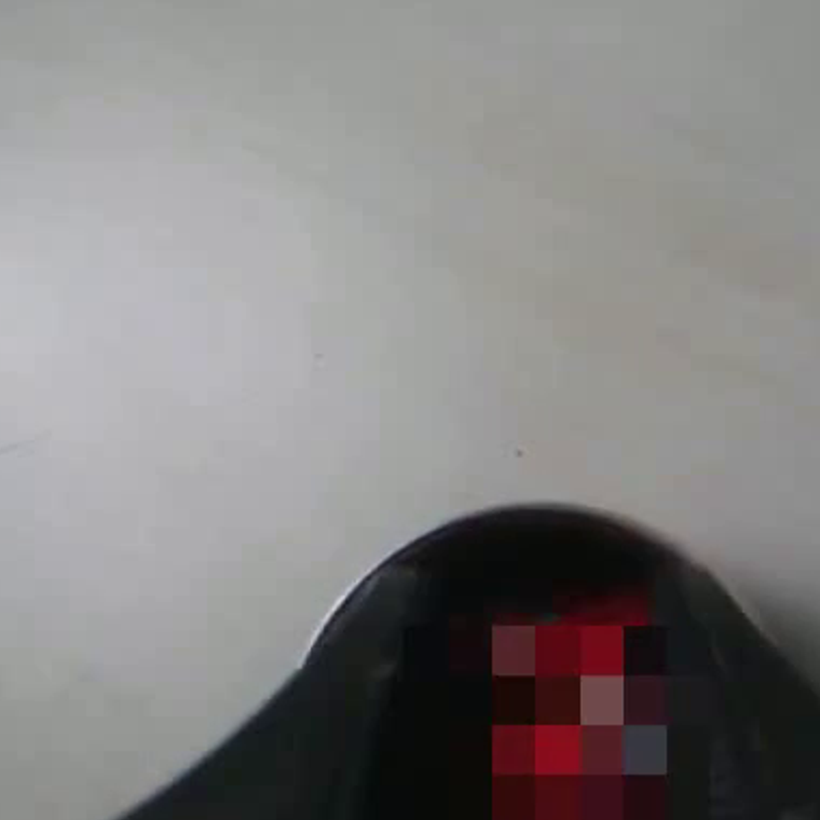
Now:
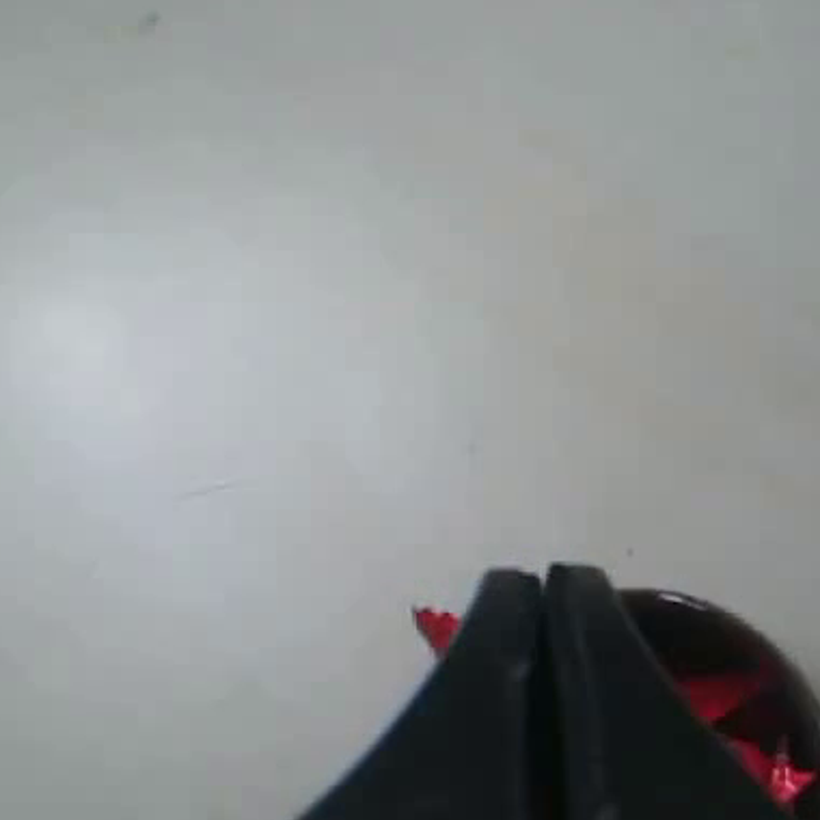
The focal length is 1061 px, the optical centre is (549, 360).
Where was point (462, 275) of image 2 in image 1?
[280, 142]
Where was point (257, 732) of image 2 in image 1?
[98, 727]
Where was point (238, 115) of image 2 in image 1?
out of view
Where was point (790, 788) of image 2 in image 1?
hidden
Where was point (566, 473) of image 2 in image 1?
[434, 366]
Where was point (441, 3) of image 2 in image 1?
out of view
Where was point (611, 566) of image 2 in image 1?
[500, 469]
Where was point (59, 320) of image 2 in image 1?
out of view
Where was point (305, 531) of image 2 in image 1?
[126, 480]
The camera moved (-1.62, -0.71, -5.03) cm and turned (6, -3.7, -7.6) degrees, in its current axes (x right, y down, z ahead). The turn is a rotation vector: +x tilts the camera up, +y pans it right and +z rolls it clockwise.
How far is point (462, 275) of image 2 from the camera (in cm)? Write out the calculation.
In image 1: (280, 142)
Lens distortion: small
With the camera's turn undone = (280, 142) rotated by (-6, 3.7, 7.6) degrees = (378, 230)
Shift in x = 378 - 462 = -84 px
Pixels from centre = 378 - 549 = -171 px
Depth = (focal length * move right - pixels from centre * move ahead) / shift = (1061 * (-1.62) - (-171) * (-5.03)) / (-84) = (-1718.82 - 860.13) / (-84) = -2578.95 / (-84) = 30.7 cm
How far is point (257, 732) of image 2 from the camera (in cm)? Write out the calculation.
In image 1: (98, 727)
Lens distortion: small
With the camera's turn undone = (98, 727) rotated by (-6, 3.7, 7.6) degrees = (109, 784)
Shift in x = 109 - 257 = -148 px
Pixels from centre = 109 - 549 = -440 px
Depth = (focal length * move right - pixels from centre * move ahead) / shift = (1061 * (-1.62) - (-440) * (-5.03)) / (-148) = (-1718.82 - 2213.2) / (-148) = -3932.02 / (-148) = 26.6 cm
